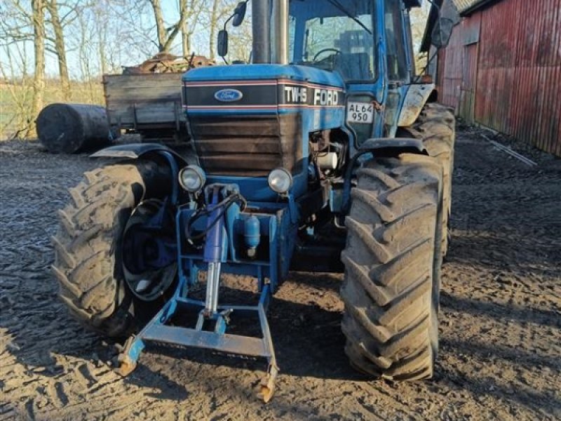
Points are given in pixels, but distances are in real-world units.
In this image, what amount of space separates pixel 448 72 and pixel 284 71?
23848 mm

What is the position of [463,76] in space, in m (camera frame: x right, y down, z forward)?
(7.26, -5.29, 21.61)

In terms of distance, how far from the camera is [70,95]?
2062cm

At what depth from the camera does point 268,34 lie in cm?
353

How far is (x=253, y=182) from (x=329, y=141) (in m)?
0.99

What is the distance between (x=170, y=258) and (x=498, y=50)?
15.4 meters

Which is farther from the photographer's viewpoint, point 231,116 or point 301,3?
point 301,3

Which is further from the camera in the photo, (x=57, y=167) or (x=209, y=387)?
(x=57, y=167)

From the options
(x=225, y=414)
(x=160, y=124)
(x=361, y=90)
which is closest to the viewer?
(x=225, y=414)

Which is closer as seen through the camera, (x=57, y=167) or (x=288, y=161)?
(x=288, y=161)

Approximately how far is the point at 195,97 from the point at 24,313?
224 cm

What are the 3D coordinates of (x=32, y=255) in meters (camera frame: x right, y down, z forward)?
(-2.56, 0.46, 5.64)

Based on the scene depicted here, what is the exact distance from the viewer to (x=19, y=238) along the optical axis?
6.23 meters

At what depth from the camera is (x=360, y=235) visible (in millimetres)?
2875

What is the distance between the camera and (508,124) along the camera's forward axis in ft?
48.9

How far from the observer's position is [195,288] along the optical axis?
4664 mm

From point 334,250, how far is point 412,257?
3.11ft

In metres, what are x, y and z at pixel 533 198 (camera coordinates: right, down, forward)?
(3.64, -0.18, 7.86)

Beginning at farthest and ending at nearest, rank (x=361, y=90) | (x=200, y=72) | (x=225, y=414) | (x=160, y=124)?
(x=160, y=124)
(x=361, y=90)
(x=200, y=72)
(x=225, y=414)

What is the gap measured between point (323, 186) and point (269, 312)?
3.46ft

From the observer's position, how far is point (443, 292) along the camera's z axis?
4578mm

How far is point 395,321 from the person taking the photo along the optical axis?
278cm

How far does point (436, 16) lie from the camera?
4906mm
